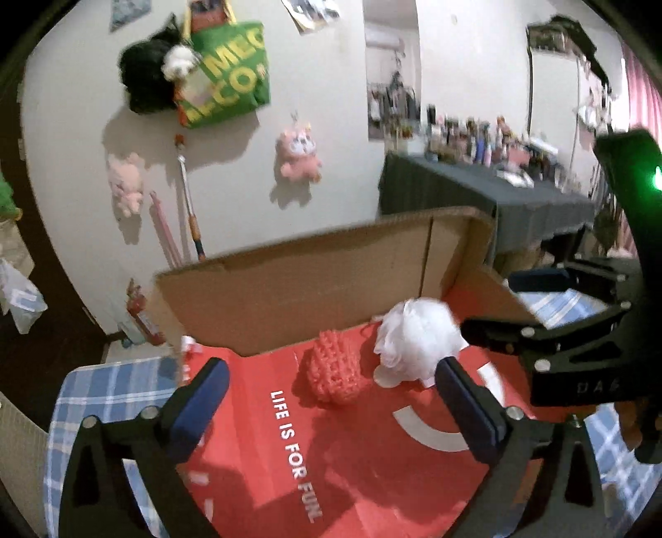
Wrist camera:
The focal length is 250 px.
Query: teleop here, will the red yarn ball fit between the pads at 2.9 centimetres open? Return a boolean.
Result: False
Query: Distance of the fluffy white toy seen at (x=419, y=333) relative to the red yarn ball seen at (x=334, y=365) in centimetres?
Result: 8.3
